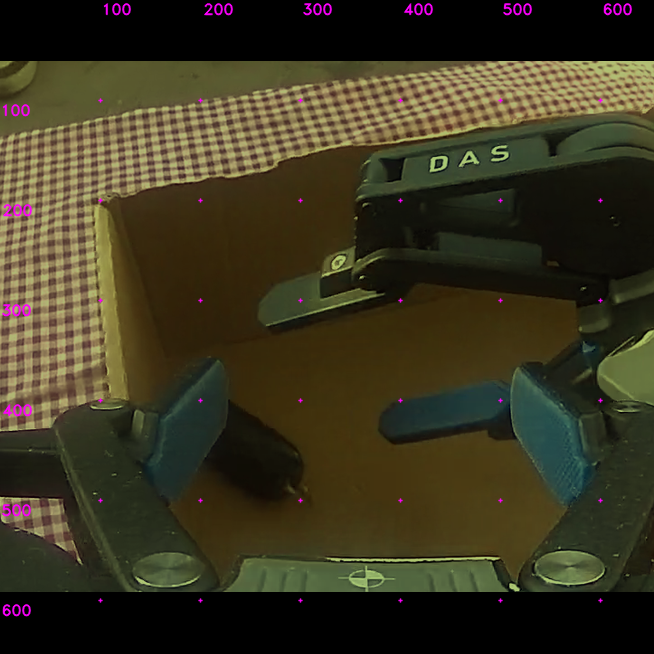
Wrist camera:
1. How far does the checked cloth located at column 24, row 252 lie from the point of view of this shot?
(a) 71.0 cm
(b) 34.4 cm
b
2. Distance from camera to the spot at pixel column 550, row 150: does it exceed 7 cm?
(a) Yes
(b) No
a
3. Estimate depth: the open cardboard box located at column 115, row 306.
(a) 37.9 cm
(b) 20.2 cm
b
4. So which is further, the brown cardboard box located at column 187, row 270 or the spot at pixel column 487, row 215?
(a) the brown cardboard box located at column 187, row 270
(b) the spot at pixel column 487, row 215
a
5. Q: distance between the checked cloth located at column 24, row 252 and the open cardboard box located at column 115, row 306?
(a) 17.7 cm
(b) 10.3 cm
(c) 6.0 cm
a
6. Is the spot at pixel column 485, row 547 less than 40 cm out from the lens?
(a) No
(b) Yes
b
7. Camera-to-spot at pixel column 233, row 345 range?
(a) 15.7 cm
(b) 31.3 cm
b
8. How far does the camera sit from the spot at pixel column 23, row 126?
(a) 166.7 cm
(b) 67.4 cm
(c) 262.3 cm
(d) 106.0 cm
d
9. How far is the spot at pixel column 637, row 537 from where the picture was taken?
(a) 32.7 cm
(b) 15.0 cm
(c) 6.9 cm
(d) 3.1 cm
c
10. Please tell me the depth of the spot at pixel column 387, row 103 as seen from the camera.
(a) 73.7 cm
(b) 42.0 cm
b
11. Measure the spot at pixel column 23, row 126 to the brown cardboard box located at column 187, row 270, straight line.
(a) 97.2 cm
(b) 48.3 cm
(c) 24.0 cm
a
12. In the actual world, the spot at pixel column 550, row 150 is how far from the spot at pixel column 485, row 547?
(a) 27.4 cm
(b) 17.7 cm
b
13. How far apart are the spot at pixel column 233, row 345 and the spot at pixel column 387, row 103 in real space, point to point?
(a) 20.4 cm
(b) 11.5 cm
a
